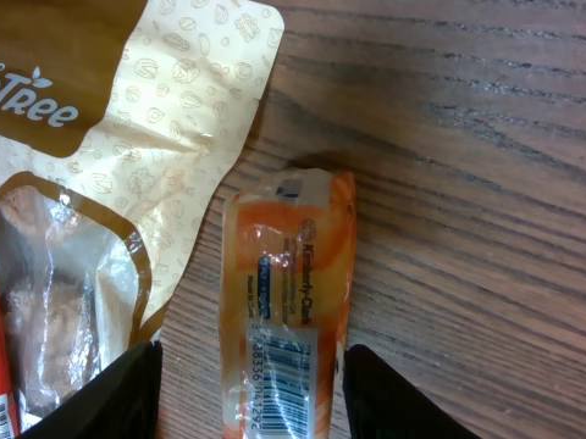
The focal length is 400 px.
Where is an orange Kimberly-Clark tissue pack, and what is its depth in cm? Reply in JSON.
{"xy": [289, 218], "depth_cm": 7.8}
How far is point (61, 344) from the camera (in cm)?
15.0
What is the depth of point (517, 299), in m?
0.117
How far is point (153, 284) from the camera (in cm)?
14.5
